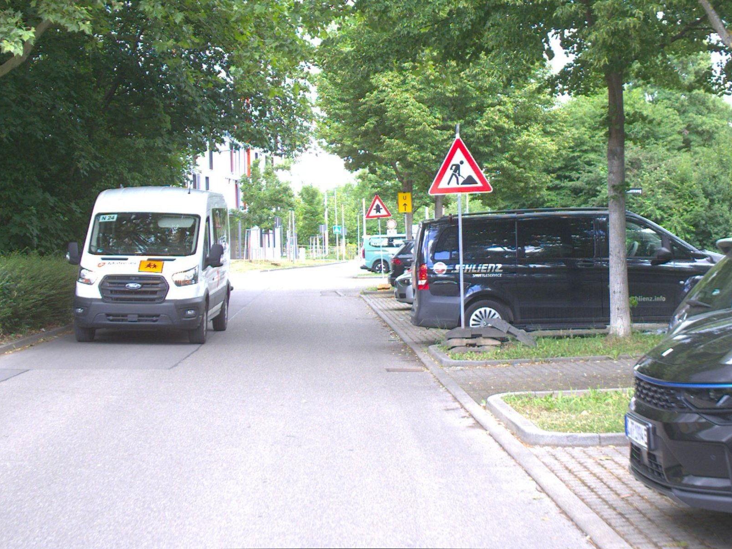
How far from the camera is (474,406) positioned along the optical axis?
14.7 metres

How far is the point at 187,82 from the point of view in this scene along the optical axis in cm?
3388

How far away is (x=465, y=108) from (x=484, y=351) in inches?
1088

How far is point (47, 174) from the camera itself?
32246 mm

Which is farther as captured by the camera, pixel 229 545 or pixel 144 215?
pixel 144 215

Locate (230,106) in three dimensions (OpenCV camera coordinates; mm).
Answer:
(-3239, -3982, 37388)

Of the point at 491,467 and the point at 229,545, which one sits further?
the point at 491,467

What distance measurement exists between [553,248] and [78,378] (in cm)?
771

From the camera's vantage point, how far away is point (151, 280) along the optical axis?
77.1 feet

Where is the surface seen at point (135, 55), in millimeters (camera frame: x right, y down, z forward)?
(-4875, -4598, 33104)

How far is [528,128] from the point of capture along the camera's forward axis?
154 feet

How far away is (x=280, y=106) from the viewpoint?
123 feet

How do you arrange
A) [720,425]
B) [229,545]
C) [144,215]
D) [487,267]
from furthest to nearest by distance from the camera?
[144,215]
[487,267]
[229,545]
[720,425]

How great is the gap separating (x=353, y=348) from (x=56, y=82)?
478 inches

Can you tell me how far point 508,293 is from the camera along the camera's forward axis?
884 inches

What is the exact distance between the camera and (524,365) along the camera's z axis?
18.5 meters

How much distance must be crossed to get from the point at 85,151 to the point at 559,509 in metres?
28.0

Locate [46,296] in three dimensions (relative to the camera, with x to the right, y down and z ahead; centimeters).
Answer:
(-495, 34, 2428)

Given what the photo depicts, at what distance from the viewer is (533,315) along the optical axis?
881 inches

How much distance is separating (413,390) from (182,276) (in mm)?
7864

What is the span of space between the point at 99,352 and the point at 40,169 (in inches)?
460

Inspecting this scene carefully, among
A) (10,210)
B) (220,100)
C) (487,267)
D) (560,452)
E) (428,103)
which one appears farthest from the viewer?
(428,103)
